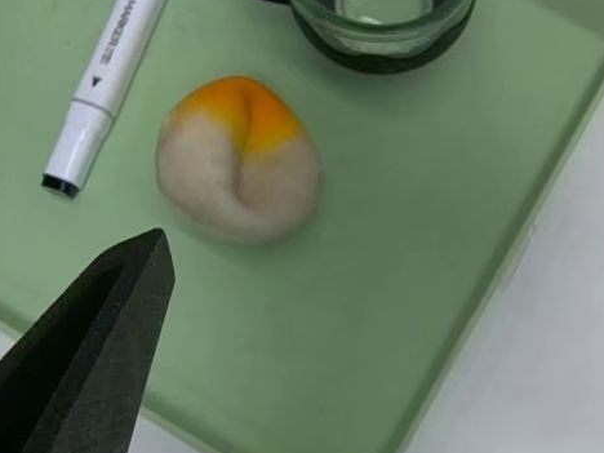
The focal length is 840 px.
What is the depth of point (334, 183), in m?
0.340
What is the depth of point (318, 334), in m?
0.329
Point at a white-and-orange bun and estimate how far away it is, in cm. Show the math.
Location: (239, 168)
Edge pixels: (179, 104), (299, 225)
Size in the image = sqrt((299 - 179)^2 + (225 - 104)^2) = 170 px
Actual size: about 6.0 cm
Depth = focal length * actual size / size in the image = 840 * 6.0 / 170 = 29.6 cm
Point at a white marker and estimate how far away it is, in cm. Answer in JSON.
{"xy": [102, 88], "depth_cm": 33.0}
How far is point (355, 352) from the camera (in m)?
0.328
